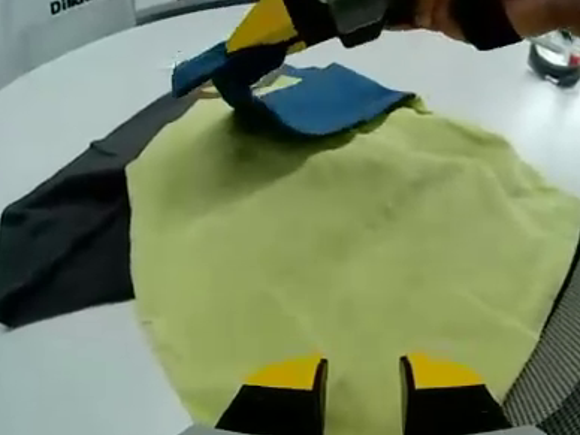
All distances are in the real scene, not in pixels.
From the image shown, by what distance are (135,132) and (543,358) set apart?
39.2cm

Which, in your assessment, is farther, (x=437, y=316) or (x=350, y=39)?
(x=350, y=39)

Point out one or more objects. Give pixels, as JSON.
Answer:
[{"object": "white table", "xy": [41, 368]}]

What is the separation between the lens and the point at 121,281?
176 mm

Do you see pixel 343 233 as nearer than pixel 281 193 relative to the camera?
Yes

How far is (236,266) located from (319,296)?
5.1cm

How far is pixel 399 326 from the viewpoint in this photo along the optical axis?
15.4 cm

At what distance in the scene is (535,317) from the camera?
14.7 cm

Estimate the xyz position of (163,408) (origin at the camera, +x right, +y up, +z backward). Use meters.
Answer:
(-0.067, -0.090, -0.126)

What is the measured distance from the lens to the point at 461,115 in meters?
0.336

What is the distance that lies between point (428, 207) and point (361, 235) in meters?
0.062

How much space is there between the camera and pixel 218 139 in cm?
27.8

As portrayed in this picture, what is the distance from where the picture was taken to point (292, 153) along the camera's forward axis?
264mm

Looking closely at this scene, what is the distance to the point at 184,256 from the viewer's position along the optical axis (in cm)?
18.8

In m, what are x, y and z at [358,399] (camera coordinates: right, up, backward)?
(0.028, -0.085, -0.129)

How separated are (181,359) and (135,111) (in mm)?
310

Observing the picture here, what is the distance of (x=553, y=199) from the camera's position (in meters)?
0.225

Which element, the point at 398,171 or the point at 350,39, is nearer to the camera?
the point at 350,39
